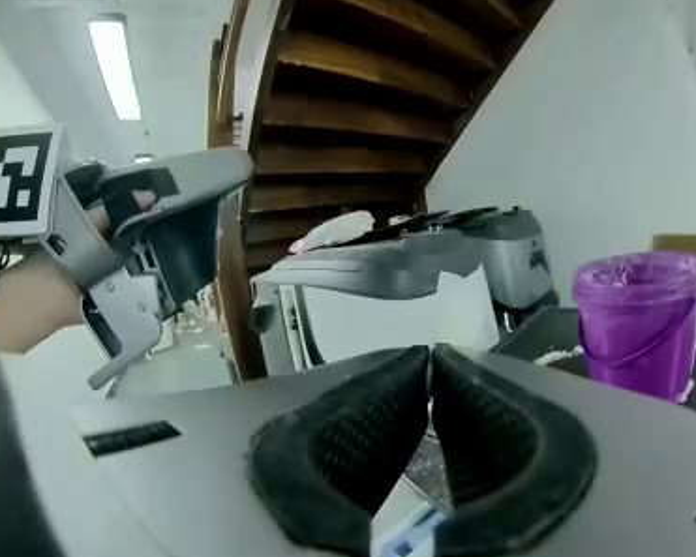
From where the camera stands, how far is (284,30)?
2.484 ft

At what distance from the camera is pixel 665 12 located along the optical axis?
0.358 metres

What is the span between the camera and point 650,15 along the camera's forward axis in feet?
1.396

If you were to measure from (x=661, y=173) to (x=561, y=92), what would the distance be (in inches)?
26.54

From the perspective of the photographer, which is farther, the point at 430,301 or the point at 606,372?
the point at 430,301

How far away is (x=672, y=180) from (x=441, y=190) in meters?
1.454

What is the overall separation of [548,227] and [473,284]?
996mm

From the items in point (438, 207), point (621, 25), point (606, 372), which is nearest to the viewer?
point (606, 372)

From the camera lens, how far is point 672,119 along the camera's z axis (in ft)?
1.877

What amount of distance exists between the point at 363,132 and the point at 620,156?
133.3 cm

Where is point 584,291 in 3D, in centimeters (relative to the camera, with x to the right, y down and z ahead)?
(26.7, 3.0, 25.8)

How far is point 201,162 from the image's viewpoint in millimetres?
183

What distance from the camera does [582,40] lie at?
748 millimetres

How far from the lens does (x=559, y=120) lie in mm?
1028

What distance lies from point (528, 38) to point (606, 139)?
752 mm

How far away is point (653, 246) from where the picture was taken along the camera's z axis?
58.8 cm

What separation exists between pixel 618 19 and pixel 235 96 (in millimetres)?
2093

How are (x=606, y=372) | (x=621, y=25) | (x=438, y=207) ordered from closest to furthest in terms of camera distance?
(x=606, y=372)
(x=621, y=25)
(x=438, y=207)

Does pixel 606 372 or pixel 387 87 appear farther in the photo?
pixel 387 87

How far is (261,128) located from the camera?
1.138m

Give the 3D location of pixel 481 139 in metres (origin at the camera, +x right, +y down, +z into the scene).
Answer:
(0.805, -0.853, 1.465)

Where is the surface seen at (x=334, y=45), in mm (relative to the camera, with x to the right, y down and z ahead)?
(-113, -933, 936)

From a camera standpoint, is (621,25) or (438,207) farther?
(438,207)
